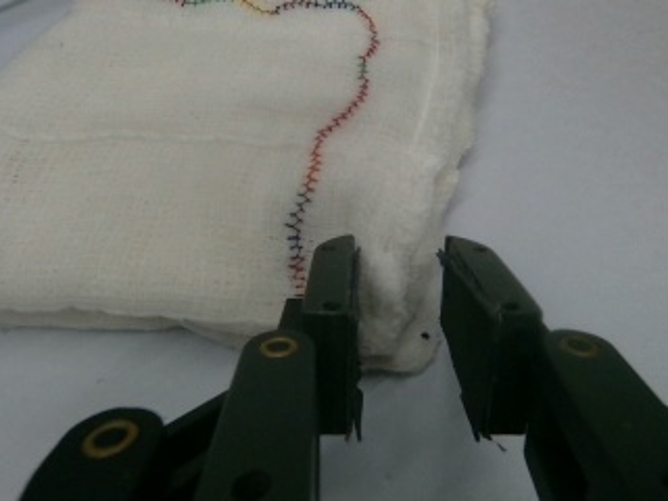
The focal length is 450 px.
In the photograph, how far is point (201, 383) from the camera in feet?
0.355

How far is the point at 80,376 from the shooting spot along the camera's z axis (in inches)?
4.47

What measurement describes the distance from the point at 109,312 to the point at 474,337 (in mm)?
81

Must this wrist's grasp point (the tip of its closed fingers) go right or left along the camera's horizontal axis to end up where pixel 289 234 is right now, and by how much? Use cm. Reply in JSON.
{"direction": "left", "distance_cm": 2.4}

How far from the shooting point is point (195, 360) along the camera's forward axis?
113 millimetres

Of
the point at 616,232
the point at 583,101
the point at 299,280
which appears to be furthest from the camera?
the point at 583,101

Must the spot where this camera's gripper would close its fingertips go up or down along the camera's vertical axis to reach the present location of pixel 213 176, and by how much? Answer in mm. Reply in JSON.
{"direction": "up", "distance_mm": 24}

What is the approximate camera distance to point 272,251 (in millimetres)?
95

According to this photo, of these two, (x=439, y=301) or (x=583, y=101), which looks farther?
(x=583, y=101)

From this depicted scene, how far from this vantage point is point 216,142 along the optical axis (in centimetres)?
10.9

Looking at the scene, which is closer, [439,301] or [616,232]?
[439,301]

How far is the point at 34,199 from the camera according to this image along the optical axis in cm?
10.1

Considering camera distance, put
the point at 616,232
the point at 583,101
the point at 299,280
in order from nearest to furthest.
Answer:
the point at 299,280 → the point at 616,232 → the point at 583,101

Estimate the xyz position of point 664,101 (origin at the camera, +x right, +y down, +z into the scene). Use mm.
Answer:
(107, -48, 141)

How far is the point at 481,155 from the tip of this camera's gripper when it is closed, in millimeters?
52

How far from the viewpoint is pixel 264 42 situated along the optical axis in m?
0.140

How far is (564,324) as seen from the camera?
112mm

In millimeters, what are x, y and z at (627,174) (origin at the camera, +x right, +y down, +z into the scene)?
(87, -23, 130)

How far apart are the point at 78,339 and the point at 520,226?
12.1 centimetres

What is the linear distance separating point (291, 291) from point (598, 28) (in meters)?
0.150

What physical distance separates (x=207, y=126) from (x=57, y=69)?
4.6cm

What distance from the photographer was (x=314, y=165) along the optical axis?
10.5cm

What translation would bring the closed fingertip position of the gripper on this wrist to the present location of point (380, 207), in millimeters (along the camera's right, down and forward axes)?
(-4, -17, -15)

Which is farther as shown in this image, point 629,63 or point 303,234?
point 629,63

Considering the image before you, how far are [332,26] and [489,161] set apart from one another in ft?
0.213

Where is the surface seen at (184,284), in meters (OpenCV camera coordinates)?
(-0.030, 0.007, 0.094)
